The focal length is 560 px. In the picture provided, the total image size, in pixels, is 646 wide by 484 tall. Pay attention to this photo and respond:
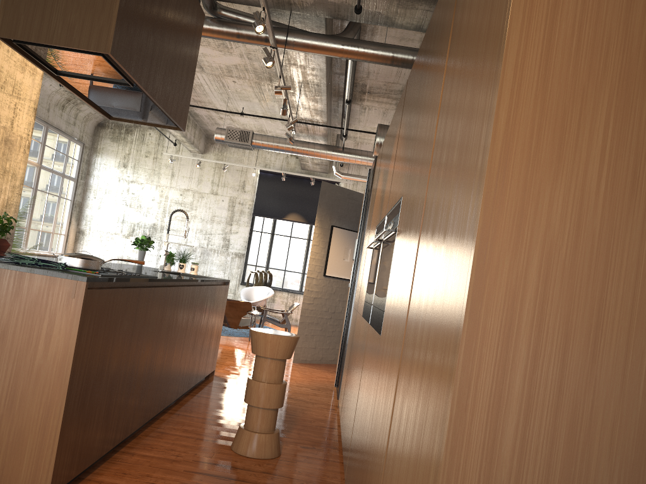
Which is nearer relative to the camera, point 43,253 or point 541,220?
point 541,220

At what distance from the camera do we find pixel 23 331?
3009mm

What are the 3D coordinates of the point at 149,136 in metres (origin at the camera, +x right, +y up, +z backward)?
(-5.27, 3.77, -17.03)

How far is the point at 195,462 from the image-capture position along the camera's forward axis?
4044mm

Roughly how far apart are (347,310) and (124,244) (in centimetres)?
1142

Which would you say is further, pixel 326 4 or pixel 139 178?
pixel 139 178

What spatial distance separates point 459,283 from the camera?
144cm

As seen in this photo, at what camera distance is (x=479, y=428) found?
132 centimetres

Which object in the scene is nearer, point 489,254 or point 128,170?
point 489,254

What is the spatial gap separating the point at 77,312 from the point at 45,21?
165 centimetres

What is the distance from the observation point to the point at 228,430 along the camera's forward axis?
195 inches

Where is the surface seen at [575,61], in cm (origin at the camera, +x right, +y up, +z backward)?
(61, 48, -135)

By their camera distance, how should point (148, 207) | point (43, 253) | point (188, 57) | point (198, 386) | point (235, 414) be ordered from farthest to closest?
point (148, 207)
point (43, 253)
point (198, 386)
point (235, 414)
point (188, 57)

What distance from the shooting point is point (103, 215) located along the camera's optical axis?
16.9m

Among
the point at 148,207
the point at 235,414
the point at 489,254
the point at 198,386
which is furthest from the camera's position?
the point at 148,207

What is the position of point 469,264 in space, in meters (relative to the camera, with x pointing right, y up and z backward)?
(0.36, -0.01, -1.36)

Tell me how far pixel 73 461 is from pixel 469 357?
277cm

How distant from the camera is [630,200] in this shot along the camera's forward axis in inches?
52.8

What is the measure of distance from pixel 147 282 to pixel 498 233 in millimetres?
3333

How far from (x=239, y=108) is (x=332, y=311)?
632 cm

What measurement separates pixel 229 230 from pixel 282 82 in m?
10.2

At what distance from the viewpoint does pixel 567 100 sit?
4.43 feet

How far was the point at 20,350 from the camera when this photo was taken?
118 inches
